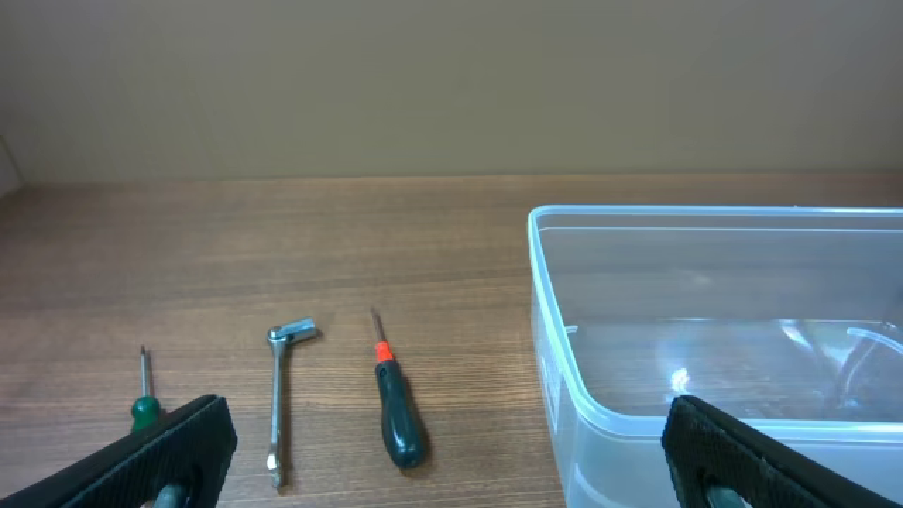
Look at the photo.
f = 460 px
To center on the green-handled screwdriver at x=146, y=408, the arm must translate left.
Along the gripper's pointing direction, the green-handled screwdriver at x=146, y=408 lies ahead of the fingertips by 142mm.
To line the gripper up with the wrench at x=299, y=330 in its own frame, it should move 117mm to the left and 134mm down.
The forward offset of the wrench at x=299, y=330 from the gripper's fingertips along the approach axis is 219mm.
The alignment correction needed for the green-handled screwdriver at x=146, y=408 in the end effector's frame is 192mm to the left and 139mm down.
